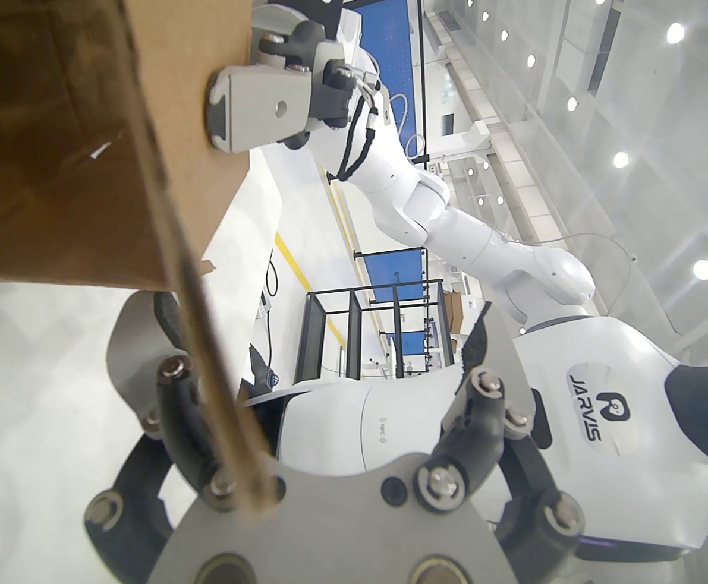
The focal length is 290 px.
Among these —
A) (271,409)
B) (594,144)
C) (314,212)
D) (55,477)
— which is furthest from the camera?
(594,144)

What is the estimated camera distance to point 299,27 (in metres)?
0.103

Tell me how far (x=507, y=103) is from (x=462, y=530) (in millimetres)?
6650

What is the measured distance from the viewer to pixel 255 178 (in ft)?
1.740

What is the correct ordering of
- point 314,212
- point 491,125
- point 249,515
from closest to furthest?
point 249,515
point 314,212
point 491,125

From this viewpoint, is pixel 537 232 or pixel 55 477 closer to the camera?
pixel 55 477

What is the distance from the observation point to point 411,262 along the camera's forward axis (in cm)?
395.6

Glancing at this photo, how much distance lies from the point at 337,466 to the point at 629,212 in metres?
4.708

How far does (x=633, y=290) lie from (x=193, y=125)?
4993 mm

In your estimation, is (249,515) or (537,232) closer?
(249,515)

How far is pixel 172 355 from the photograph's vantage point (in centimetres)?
7.9

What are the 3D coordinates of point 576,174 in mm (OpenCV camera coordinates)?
(3173, -1664, 4045)

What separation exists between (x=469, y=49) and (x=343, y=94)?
289.41 inches

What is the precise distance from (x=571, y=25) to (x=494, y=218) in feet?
9.536

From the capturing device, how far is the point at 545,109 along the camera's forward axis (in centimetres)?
437.3

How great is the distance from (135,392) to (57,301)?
0.202 meters

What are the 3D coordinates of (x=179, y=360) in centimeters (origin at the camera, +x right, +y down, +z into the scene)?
(-5.0, 2.0, 7.8)

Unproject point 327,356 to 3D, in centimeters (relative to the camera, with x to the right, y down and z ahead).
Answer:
(-25.1, 60.6, 266.3)

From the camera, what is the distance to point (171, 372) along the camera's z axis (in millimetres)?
74

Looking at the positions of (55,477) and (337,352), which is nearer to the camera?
(55,477)

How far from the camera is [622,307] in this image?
3.759m

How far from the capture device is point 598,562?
306 millimetres

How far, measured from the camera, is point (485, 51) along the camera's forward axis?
202.82 inches
